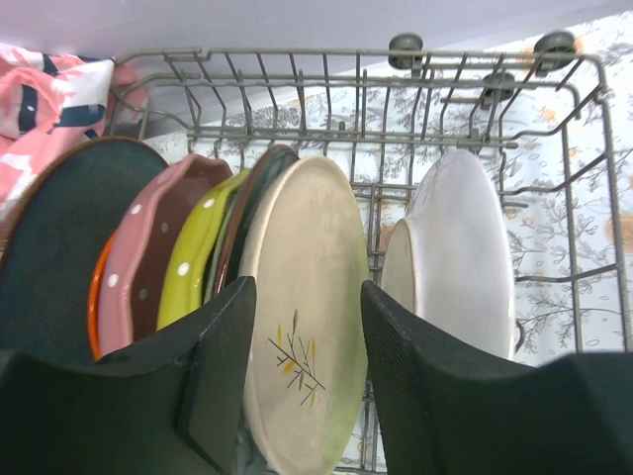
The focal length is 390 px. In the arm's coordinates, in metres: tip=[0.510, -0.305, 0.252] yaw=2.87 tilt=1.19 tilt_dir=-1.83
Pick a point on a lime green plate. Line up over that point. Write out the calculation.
Lime green plate: pixel (181, 297)
Spot straight below the gripper: (314, 319)
Error right in the image ≈ -0.062 m
Error up in the image ≈ 0.002 m
Image right, in the arm's axes = (cos(yaw), sin(yaw)) = (cos(2.87), sin(2.87)) = (-0.963, 0.268)
Image up, in the arm's axes = (-sin(yaw), cos(yaw)) = (-0.268, -0.963)
Move = error right × image right + error up × image up = -0.062 × (-0.963, 0.268) + 0.002 × (-0.268, -0.963) = (0.059, -0.019) m
Target = tip + move = (0.510, -0.305) + (0.059, -0.019) = (0.569, -0.324) m
Distance to move = √(0.059² + (-0.019)²) = 0.062 m
Lined up before moving (within 0.02 m)? 0.062 ≥ 0.02, so no
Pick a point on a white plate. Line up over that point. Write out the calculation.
White plate: pixel (304, 256)
Spot straight below the gripper: (314, 319)
Error right in the image ≈ -0.006 m
Error up in the image ≈ 0.036 m
Image right, in the arm's axes = (cos(yaw), sin(yaw)) = (cos(2.87), sin(2.87)) = (-0.963, 0.268)
Image up, in the arm's axes = (-sin(yaw), cos(yaw)) = (-0.268, -0.963)
Move = error right × image right + error up × image up = -0.006 × (-0.963, 0.268) + 0.036 × (-0.268, -0.963) = (-0.004, -0.036) m
Target = tip + move = (0.510, -0.305) + (-0.004, -0.036) = (0.506, -0.341) m
Distance to move = √((-0.004)² + (-0.036)²) = 0.036 m
Lined up before moving (within 0.02 m)? 0.036 ≥ 0.02, so no
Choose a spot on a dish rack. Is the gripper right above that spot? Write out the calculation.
Dish rack: pixel (467, 113)
Spot straight below the gripper: (314, 319)
Error right in the image ≈ 0.155 m
Error up in the image ≈ 0.221 m
Image right, in the arm's axes = (cos(yaw), sin(yaw)) = (cos(2.87), sin(2.87)) = (-0.963, 0.268)
Image up, in the arm's axes = (-sin(yaw), cos(yaw)) = (-0.268, -0.963)
Move = error right × image right + error up × image up = 0.155 × (-0.963, 0.268) + 0.221 × (-0.268, -0.963) = (-0.208, -0.171) m
Target = tip + move = (0.510, -0.305) + (-0.208, -0.171) = (0.302, -0.476) m
Distance to move = √((-0.208)² + (-0.171)²) = 0.269 m
Lined up (within 0.02 m)? 0.269 ≥ 0.02, so no
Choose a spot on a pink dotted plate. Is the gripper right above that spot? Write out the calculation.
Pink dotted plate: pixel (154, 218)
Spot straight below the gripper: (314, 319)
Error right in the image ≈ -0.081 m
Error up in the image ≈ 0.044 m
Image right, in the arm's axes = (cos(yaw), sin(yaw)) = (cos(2.87), sin(2.87)) = (-0.963, 0.268)
Image up, in the arm's axes = (-sin(yaw), cos(yaw)) = (-0.268, -0.963)
Move = error right × image right + error up × image up = -0.081 × (-0.963, 0.268) + 0.044 × (-0.268, -0.963) = (0.066, -0.064) m
Target = tip + move = (0.510, -0.305) + (0.066, -0.064) = (0.576, -0.369) m
Distance to move = √(0.066² + (-0.064)²) = 0.092 m
Lined up (within 0.02 m)? 0.092 ≥ 0.02, so no
